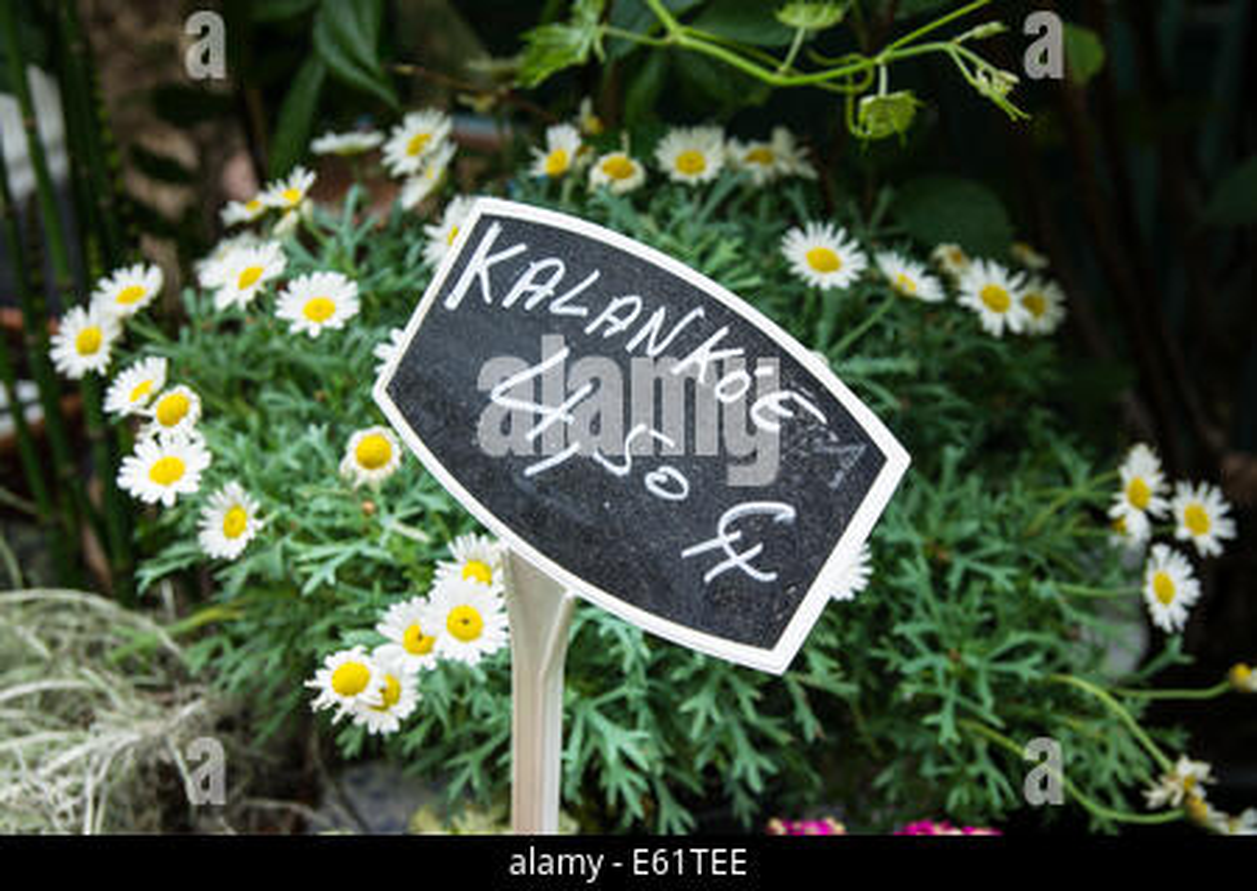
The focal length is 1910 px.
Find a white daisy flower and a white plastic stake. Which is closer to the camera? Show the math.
White daisy flower: at (1141, 492), depth ≈ 50.8 cm
White plastic stake: at (537, 694), depth ≈ 41.9 cm
Depths: 41.9 < 50.8
Closer to the camera: white plastic stake
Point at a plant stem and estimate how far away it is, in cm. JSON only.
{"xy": [1074, 786], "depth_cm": 51.6}
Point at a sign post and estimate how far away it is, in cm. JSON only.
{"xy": [632, 456], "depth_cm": 40.1}
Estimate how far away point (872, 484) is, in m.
0.397
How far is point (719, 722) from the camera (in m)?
0.475
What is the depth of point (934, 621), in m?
0.493
